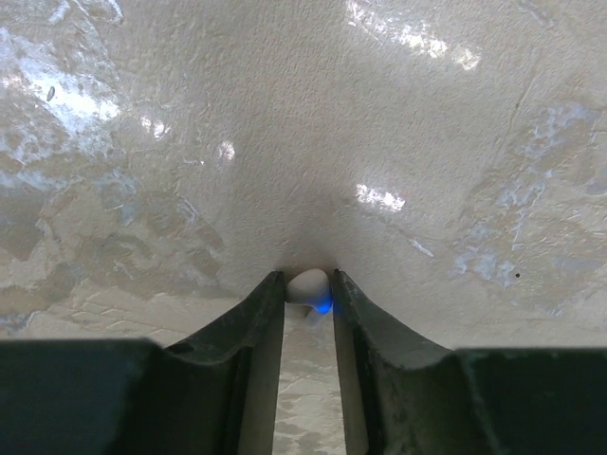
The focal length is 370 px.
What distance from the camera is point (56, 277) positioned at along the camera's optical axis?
14.7 centimetres

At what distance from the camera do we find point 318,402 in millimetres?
189

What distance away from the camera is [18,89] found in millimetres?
114

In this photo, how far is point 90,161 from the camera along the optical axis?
12.5 cm

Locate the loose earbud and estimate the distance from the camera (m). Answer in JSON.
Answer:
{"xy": [307, 283], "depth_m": 0.145}

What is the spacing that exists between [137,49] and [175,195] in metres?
0.047

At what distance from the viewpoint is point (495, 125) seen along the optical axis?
0.125 meters

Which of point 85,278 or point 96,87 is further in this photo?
point 85,278

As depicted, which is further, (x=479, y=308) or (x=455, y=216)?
(x=479, y=308)

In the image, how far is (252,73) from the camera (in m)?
0.115

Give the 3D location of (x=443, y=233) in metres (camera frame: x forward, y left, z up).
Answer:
(0.144, -0.051, 0.000)

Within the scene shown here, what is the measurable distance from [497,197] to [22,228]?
176 mm

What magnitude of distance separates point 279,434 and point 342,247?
0.396ft

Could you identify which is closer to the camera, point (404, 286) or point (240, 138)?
point (240, 138)

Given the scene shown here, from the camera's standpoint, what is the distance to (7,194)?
130mm

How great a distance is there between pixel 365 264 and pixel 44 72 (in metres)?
0.126

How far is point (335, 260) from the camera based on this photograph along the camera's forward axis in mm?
148

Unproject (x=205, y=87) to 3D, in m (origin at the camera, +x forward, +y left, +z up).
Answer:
(0.116, 0.033, 0.045)
